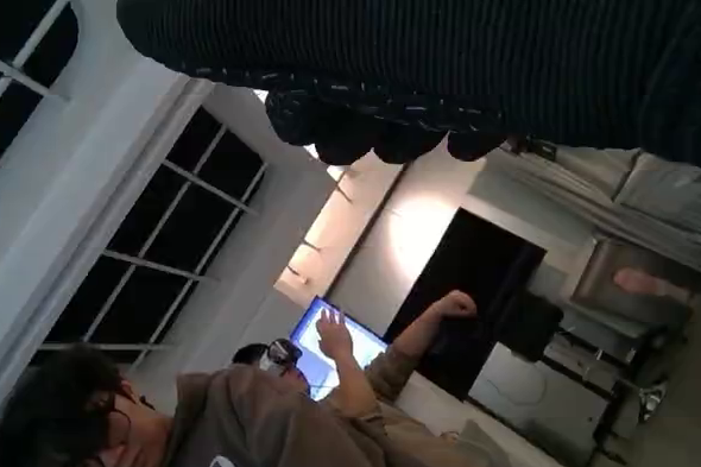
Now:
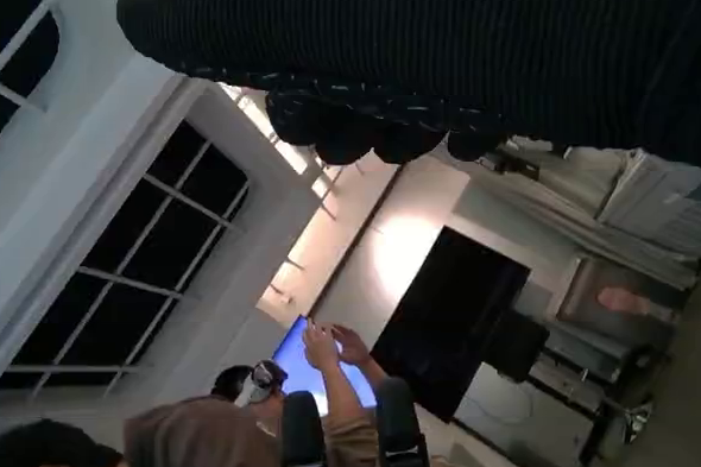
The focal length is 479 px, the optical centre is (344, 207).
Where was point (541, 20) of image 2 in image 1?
on the gripper
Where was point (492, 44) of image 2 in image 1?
on the gripper
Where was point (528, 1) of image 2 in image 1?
on the gripper
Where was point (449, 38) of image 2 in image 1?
on the gripper
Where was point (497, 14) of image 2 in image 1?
on the gripper
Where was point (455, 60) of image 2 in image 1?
on the gripper
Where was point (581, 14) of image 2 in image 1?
on the gripper
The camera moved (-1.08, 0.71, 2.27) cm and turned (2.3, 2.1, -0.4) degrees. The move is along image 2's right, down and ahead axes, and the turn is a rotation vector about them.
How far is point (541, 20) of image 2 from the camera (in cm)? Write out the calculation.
In image 1: it moves with the camera, so can't triangulate
Depth ≈ 5.8 cm
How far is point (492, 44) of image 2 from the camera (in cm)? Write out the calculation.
In image 1: it moves with the camera, so can't triangulate
Depth ≈ 6.1 cm
